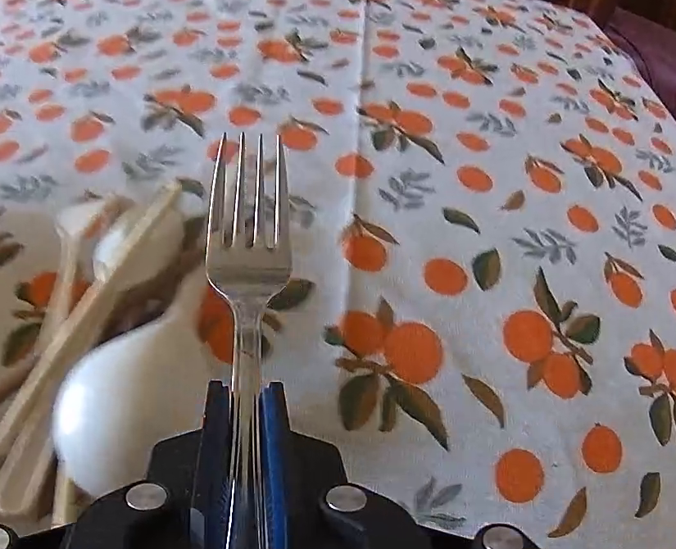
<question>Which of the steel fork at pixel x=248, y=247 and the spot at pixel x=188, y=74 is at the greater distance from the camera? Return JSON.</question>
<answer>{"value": "spot at pixel x=188, y=74"}</answer>
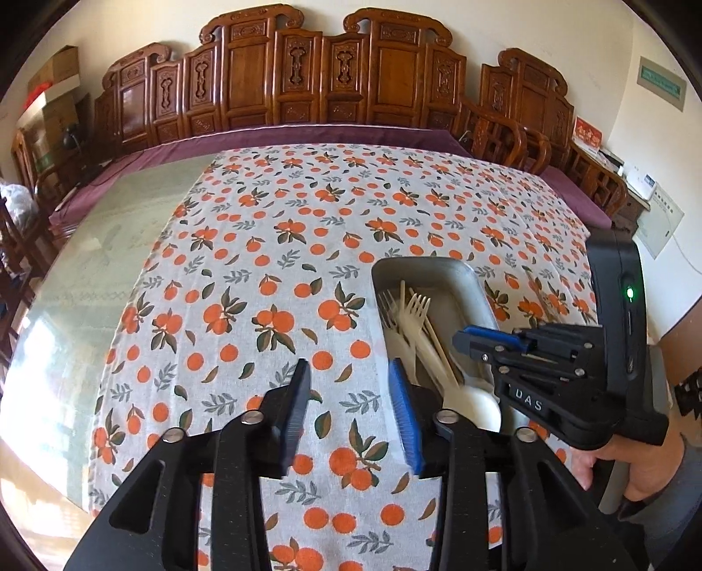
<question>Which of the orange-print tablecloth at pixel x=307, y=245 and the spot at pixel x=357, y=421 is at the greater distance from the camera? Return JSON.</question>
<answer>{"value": "orange-print tablecloth at pixel x=307, y=245"}</answer>
